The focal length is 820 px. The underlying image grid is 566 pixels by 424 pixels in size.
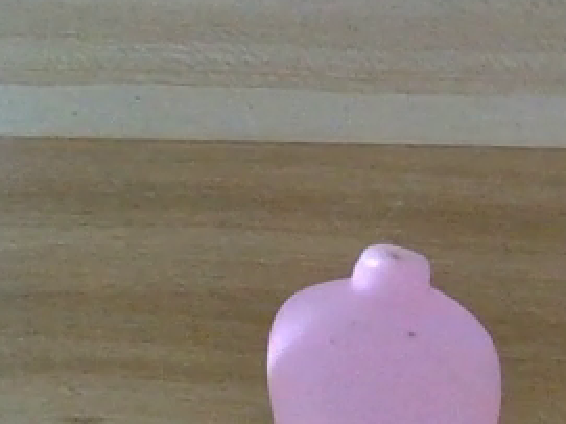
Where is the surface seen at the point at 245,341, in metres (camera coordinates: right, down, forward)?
(-0.005, 0.018, 0.114)

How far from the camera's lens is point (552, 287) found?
114mm

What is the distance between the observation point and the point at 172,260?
4.74 inches

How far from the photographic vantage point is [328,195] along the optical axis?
122 millimetres

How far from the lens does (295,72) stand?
0.13 meters

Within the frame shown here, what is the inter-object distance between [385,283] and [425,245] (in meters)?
0.03

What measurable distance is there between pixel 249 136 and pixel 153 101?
0.02 m

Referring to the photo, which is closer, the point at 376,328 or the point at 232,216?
the point at 376,328

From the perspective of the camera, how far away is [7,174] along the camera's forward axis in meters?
0.13

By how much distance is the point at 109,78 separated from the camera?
13.4cm

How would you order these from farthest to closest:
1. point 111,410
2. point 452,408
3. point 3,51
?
point 3,51 → point 111,410 → point 452,408

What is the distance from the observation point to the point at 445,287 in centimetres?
11.5

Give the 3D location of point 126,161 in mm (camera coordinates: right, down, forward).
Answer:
(-24, -8, 128)

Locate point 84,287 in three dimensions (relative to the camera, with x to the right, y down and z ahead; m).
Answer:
(-0.028, 0.010, 0.120)

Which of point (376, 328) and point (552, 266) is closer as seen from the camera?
point (376, 328)

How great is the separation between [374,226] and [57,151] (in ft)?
0.17

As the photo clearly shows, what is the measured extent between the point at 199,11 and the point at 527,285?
7.0 cm

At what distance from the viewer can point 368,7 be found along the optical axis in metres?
0.14

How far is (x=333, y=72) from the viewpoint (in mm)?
131

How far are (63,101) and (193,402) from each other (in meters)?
0.05

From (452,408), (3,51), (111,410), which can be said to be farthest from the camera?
(3,51)

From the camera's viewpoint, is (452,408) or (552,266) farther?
(552,266)

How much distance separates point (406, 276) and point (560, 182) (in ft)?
0.15
